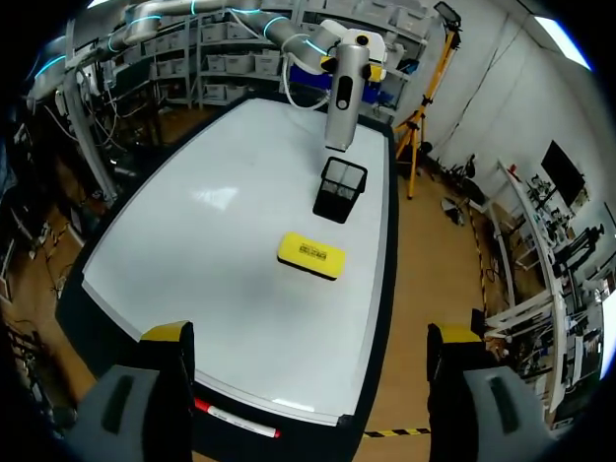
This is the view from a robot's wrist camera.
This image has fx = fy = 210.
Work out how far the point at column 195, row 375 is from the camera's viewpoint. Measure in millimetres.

It's 216 millimetres away.

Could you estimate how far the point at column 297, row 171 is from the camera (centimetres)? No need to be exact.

Its depth is about 49 centimetres.

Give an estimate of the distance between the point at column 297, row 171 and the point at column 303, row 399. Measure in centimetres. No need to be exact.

Somewhere around 47 centimetres.

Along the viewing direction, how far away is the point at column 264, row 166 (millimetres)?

The point at column 264, row 166 sits about 482 millimetres away.

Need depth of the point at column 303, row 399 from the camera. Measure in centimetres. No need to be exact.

Somewhere near 23 centimetres.

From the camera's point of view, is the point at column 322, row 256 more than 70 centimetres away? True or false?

False.

